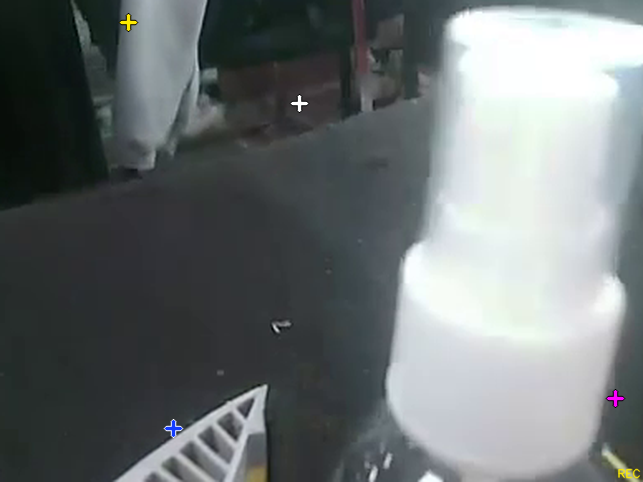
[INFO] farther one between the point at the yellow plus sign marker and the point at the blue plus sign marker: point at the yellow plus sign marker
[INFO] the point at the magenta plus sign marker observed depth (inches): 8.8
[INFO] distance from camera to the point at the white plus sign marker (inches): 87.5
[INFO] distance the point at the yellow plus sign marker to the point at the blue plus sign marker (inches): 60.5
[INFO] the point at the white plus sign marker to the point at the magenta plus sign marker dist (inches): 80.9
